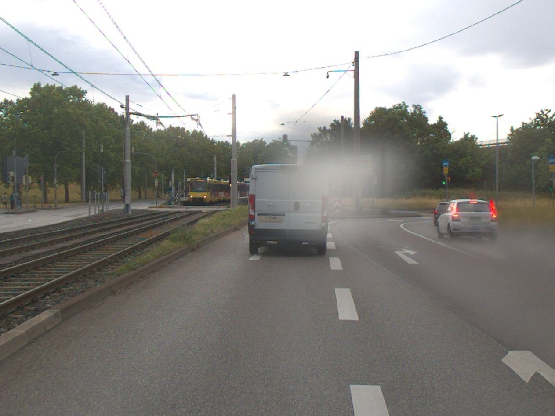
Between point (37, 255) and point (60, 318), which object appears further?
point (37, 255)

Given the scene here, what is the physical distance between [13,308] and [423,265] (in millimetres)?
9379

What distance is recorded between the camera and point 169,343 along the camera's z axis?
7309mm

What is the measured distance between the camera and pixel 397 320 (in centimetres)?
892

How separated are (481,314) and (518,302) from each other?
1.20m

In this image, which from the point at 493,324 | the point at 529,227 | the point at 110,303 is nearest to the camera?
the point at 493,324

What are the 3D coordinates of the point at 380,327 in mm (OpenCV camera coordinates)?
(1209, 1332, 8345)

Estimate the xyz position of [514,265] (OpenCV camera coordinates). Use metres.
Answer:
(5.44, 1.26, 16.22)

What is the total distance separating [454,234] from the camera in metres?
24.6

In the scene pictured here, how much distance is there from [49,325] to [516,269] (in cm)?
1068

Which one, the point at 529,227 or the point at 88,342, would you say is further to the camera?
the point at 529,227

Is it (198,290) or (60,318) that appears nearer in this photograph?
(60,318)

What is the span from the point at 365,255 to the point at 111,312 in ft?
34.9

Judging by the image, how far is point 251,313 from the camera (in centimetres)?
914

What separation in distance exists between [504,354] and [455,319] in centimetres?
194

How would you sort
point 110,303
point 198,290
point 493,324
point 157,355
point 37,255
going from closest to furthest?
point 157,355
point 493,324
point 110,303
point 198,290
point 37,255

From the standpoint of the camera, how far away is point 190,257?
17205mm

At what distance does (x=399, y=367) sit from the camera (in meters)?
6.44

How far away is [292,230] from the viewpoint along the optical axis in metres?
17.2

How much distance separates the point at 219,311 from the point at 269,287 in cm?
266

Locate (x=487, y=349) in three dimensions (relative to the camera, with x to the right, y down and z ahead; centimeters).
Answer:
(215, 138, 726)

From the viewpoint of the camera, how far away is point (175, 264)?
50.9 feet

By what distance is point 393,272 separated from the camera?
14.6m
